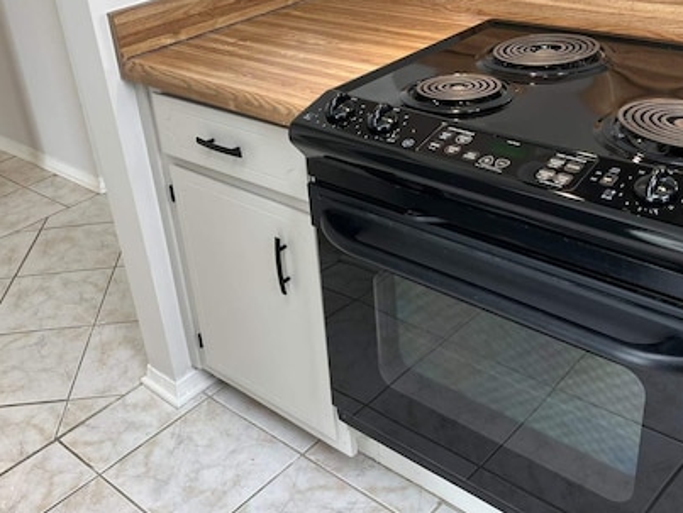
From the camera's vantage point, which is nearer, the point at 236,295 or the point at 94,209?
the point at 236,295

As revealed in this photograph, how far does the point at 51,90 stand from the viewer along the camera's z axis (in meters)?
3.19

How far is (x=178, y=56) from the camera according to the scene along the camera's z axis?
1695mm

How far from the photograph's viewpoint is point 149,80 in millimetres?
1668

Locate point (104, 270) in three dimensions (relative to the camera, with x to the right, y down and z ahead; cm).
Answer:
(-78, 4, 272)

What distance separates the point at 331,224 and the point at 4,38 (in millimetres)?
2389

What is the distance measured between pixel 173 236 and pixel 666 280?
120 cm

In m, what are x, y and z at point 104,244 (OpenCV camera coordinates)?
(-0.83, -0.04, 2.87)

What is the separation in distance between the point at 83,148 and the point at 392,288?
216 centimetres

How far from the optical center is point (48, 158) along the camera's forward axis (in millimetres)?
3474

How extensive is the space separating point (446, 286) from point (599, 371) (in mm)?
252

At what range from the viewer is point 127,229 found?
193cm

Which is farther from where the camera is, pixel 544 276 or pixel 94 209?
pixel 94 209

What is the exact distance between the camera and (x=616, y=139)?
1157 millimetres

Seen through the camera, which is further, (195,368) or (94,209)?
(94,209)

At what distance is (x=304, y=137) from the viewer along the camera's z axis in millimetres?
1366

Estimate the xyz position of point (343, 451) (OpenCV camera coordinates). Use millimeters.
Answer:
(3, 425, 1841)

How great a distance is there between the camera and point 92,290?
262cm

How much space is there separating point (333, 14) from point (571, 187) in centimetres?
99

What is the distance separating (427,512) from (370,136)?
2.89ft

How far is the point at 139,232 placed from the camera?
1.91 meters

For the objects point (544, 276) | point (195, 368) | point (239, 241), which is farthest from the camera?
point (195, 368)

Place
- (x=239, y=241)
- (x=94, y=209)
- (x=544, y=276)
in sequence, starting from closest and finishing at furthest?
(x=544, y=276), (x=239, y=241), (x=94, y=209)
